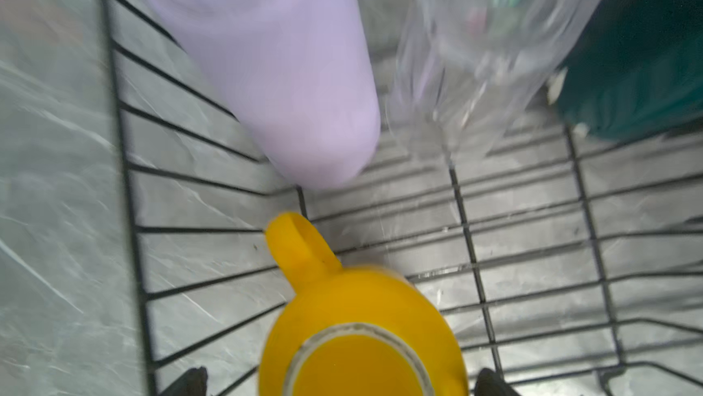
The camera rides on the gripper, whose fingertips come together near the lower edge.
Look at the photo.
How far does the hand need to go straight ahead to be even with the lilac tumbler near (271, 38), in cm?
3.2 centimeters

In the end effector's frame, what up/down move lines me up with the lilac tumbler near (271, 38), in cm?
9.8 centimeters up

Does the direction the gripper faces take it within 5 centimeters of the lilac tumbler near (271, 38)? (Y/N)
N

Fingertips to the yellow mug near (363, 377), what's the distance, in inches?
0.4 inches

